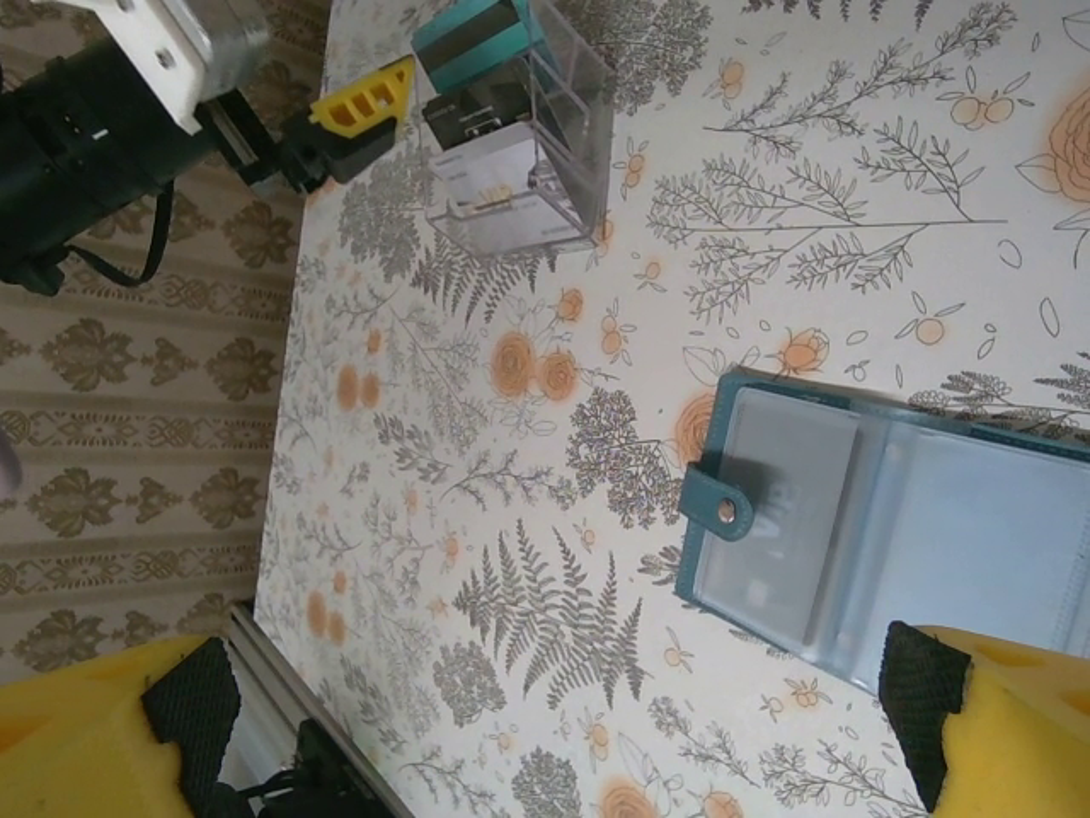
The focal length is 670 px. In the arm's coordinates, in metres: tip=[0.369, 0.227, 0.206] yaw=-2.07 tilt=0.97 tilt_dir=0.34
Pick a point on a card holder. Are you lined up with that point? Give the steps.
Card holder: pixel (883, 515)
Going straight down, the gripper lands at: (963, 565)
Offset right in the picture ≈ -0.023 m
Offset up in the picture ≈ 0.016 m
Picture right, in the arm's axes = (cos(yaw), sin(yaw)) = (cos(-2.07), sin(-2.07)) = (-0.479, -0.878)
Picture up, in the arm's axes = (-sin(yaw), cos(yaw)) = (0.878, -0.479)
Move = offset right * picture right + offset up * picture up = -0.023 * (-0.479, -0.878) + 0.016 * (0.878, -0.479) = (0.025, 0.013) m
Goal = tip + move = (0.369, 0.227) + (0.025, 0.013) = (0.394, 0.240) m
Distance to move = sqrt(0.025^2 + 0.013^2) = 0.028 m
Lined up (within 0.02 m)? 0.028 >= 0.02, so no
